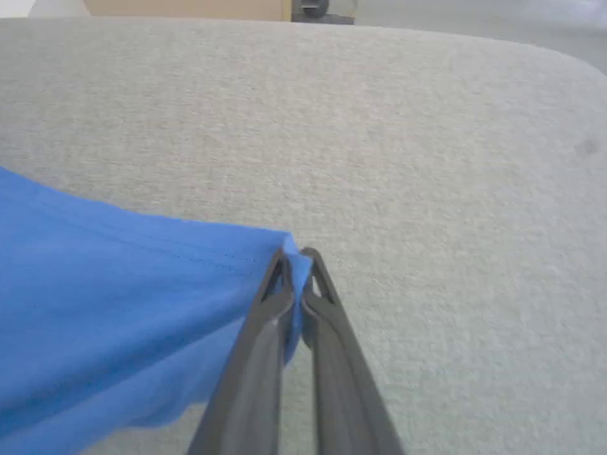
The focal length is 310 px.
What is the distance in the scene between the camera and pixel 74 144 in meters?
0.18

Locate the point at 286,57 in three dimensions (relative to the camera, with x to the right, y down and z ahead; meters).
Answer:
(-0.012, -0.127, 0.230)

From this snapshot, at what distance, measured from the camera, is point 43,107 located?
190 millimetres

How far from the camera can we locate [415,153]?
0.670 ft

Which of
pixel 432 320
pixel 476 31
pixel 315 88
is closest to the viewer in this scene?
pixel 432 320

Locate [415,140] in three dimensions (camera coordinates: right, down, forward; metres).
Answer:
(0.073, -0.057, 0.208)

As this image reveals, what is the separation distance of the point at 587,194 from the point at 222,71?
263 mm

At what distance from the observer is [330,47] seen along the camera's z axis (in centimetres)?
24.2

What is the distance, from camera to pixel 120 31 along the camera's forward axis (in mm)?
230

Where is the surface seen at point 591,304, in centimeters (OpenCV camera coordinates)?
(16.7, 4.5, 18.4)

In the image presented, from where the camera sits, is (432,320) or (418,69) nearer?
(432,320)

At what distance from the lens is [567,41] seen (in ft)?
2.69

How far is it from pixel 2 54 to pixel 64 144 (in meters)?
0.11

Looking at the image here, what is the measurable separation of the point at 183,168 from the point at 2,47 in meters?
0.19

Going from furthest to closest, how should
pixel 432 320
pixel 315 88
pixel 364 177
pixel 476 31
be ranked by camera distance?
pixel 476 31 → pixel 315 88 → pixel 364 177 → pixel 432 320

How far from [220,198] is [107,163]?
73 mm

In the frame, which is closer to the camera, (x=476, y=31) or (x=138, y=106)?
(x=138, y=106)

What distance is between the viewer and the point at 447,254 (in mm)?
180

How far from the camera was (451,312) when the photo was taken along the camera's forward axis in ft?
0.55

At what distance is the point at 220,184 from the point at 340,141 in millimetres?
81

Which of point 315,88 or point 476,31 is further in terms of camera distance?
point 476,31

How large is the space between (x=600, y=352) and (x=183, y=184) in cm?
25.3

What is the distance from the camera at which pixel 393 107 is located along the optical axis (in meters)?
0.22
